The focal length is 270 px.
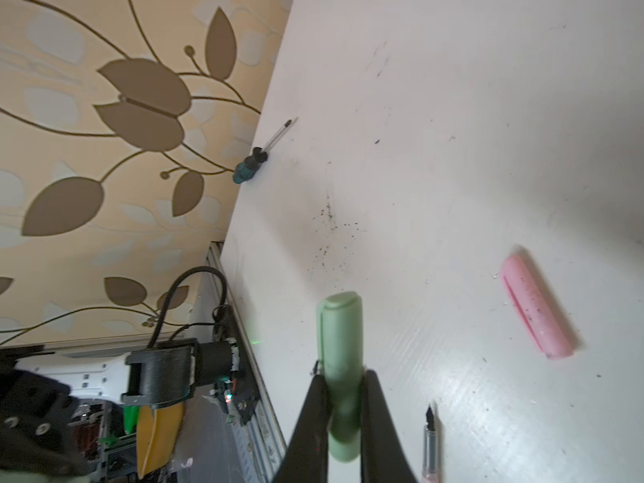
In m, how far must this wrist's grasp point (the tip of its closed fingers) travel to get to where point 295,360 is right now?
0.288

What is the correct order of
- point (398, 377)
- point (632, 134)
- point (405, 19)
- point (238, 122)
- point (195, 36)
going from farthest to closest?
point (238, 122) → point (195, 36) → point (405, 19) → point (398, 377) → point (632, 134)

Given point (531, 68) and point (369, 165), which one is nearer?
point (531, 68)

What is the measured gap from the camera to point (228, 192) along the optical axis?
68.3 centimetres

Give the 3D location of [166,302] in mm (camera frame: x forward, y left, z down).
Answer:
(510, 275, 102)

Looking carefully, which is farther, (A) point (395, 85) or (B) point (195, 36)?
(B) point (195, 36)

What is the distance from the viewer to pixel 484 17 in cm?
20.1

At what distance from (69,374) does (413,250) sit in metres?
0.519

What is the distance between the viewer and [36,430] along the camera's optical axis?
20.5 cm

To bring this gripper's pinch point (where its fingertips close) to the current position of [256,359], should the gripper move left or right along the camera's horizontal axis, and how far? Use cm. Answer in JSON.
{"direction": "left", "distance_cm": 11.2}

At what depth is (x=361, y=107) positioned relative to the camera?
30.8 centimetres

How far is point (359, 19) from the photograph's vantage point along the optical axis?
328 millimetres

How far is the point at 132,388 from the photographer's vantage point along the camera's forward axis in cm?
40.9

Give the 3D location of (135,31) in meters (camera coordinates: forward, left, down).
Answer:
(0.474, 0.312, -0.331)

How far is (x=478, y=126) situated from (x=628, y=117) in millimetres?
81

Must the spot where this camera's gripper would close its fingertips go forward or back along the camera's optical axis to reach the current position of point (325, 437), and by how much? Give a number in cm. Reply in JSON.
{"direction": "back", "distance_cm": 2.1}

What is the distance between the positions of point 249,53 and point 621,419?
2.266 ft

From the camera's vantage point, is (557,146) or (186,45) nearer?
(557,146)

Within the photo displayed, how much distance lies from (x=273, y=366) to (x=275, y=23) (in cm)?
61.2

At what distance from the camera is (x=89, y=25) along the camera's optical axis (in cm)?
44.9

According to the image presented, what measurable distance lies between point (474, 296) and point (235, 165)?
601mm

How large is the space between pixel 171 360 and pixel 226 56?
52.3 cm

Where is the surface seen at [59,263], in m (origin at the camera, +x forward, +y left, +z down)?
(0.596, 0.529, 0.041)

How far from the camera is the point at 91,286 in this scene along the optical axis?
64.8cm

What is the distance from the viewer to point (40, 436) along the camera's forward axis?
0.671 feet

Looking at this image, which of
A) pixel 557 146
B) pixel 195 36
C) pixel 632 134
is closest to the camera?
pixel 632 134

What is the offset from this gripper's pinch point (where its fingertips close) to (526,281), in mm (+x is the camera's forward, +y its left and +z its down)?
(61, -119, -25)
